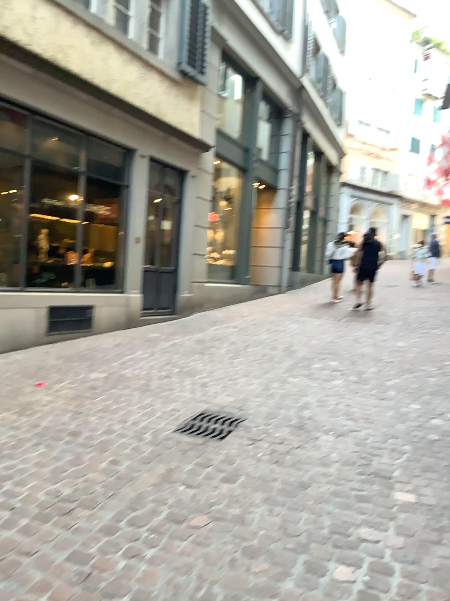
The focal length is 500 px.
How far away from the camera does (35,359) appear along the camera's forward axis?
4.91m

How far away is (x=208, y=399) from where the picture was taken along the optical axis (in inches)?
158

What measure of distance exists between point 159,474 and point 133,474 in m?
0.14

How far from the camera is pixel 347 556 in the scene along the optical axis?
205 centimetres

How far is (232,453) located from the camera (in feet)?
9.89

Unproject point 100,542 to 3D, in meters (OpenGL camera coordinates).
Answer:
(-0.52, -1.05, -2.12)

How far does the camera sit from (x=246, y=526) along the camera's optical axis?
225 cm

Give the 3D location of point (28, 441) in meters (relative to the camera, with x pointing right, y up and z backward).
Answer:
(-1.20, -0.90, -3.06)

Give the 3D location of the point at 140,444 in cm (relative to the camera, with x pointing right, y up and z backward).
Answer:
(-52, -93, -312)

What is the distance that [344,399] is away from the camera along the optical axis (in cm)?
410

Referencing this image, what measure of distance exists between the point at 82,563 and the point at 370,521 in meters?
1.28

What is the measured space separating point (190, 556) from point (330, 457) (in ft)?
4.04

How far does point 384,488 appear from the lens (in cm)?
264

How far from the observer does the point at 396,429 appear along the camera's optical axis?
349 centimetres

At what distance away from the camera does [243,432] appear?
3.35m
